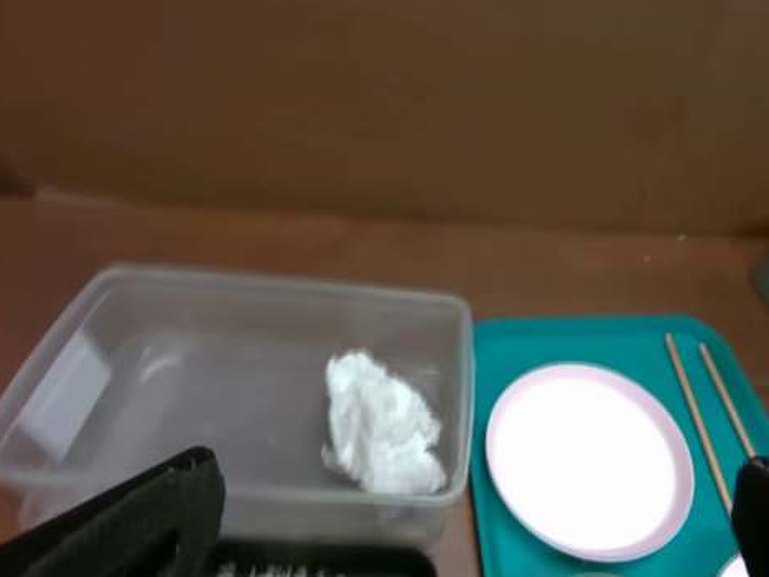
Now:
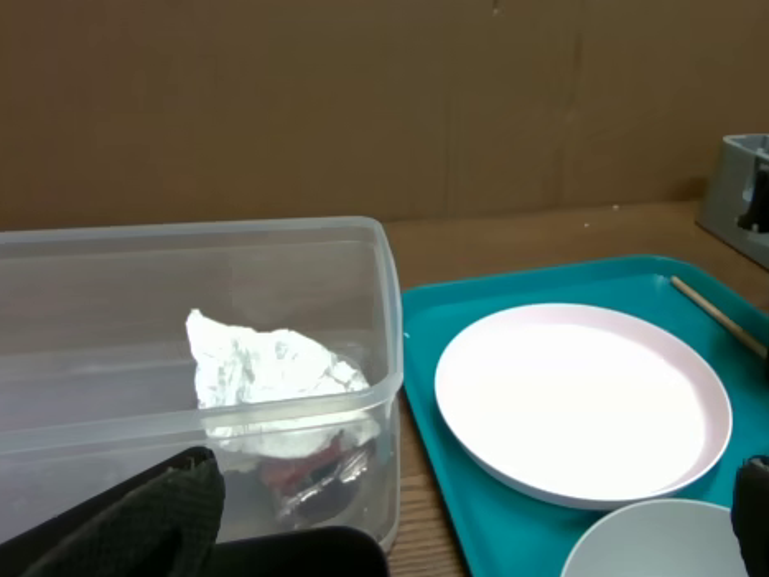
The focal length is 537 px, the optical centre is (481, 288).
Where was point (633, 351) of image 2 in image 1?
[641, 422]
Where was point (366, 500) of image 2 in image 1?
[430, 530]
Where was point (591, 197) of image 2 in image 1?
[661, 225]
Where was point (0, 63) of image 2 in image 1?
[186, 74]
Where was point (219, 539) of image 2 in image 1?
[344, 539]
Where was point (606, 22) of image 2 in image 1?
[715, 85]
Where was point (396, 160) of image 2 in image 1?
[492, 177]
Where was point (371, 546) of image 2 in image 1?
[430, 568]
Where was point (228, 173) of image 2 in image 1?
[349, 171]
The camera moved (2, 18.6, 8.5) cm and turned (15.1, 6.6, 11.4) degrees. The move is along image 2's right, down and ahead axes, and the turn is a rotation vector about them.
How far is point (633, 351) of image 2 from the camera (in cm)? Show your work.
Same point in image 1: (641, 422)
Lens distortion: small
Without the rotation = (641, 422) rotated by (-15.1, -6.6, -11.4) degrees = (627, 547)
Parallax in y = 547 - 351 = 196 px
Pixels from centre = 547 - 288 = 259 px
Depth = (focal length * move down - pixels from centre * move ahead) / parallax = (537 * 18.6 - 259 * 8.5) / 196 = (9988.2 - 2201.5) / 196 = 7786.7 / 196 = 39.7 cm
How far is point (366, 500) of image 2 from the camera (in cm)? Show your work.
Same point in image 1: (430, 530)
Lens distortion: small
Without the rotation = (430, 530) rotated by (-15.1, -6.6, -11.4) degrees = (426, 747)
Parallax in y = 747 - 500 = 247 px
Pixels from centre = 747 - 288 = 459 px
Depth = (focal length * move down - pixels from centre * move ahead) / parallax = (537 * 18.6 - 459 * 8.5) / 247 = (9988.2 - 3901.5) / 247 = 6086.7 / 247 = 24.6 cm
